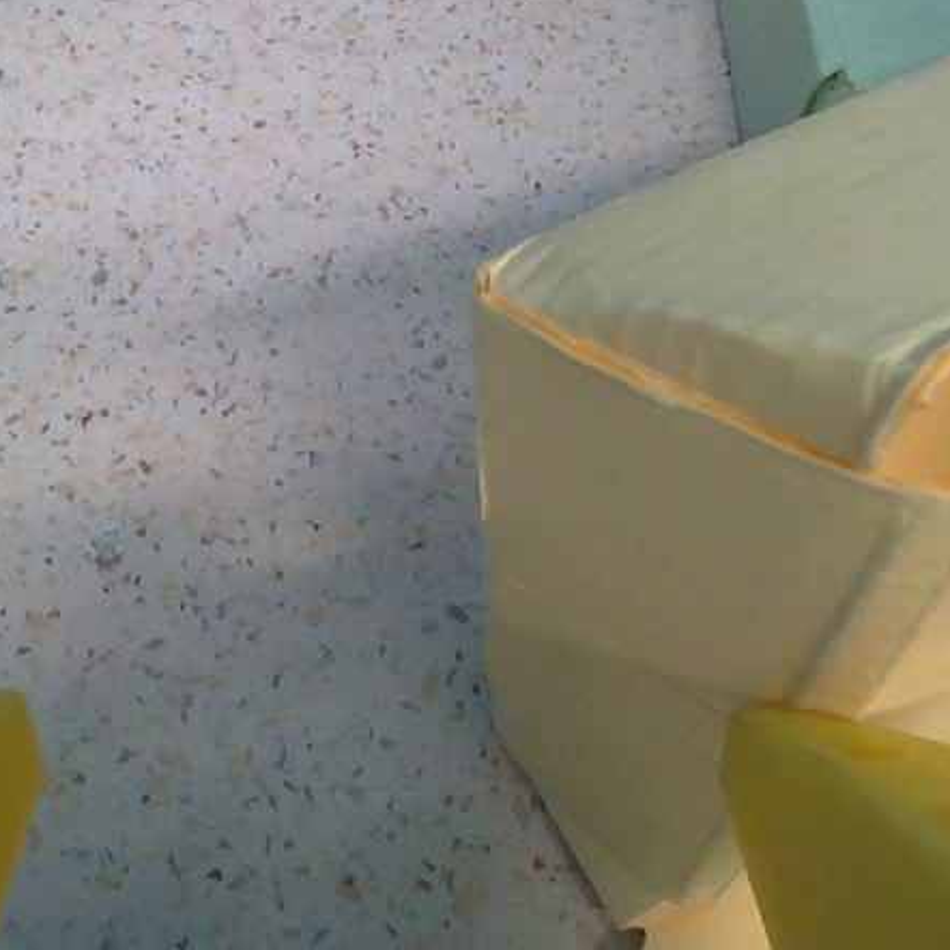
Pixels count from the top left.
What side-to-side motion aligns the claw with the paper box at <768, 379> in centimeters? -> 3.2cm to the right or so.
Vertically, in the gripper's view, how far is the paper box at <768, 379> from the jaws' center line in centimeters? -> Should be 4.5cm up.
